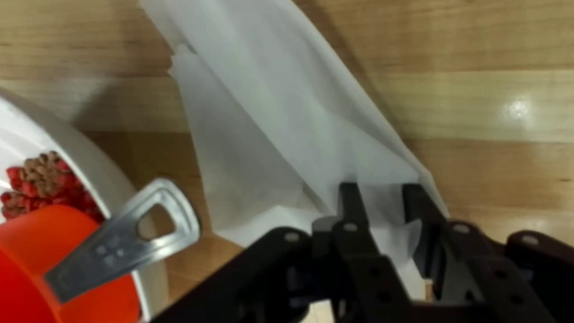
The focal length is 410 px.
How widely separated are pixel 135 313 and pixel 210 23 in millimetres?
131

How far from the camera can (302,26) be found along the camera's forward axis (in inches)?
6.29

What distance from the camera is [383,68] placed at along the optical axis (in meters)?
0.163

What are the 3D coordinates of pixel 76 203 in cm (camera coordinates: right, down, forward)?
(-10.1, 2.0, 20.3)

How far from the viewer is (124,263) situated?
0.127 metres

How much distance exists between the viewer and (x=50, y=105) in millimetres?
224

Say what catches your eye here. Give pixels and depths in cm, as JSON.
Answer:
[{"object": "red cup", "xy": [24, 293], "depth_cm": 20.2}, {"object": "pale-wood table", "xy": [540, 31], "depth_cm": 14.2}, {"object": "towel", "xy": [267, 92], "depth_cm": 17.0}]

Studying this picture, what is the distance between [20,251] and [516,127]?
192mm

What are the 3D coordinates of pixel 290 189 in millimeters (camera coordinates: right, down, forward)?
(2, 13, 183)

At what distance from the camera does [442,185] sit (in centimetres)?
16.6

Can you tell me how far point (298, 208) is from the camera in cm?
18.2

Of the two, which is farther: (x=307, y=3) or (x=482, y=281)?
(x=307, y=3)

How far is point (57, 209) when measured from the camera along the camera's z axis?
185 mm

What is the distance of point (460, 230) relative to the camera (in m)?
0.125

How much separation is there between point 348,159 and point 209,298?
90 millimetres

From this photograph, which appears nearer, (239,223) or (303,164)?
(303,164)

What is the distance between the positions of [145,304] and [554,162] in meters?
0.154
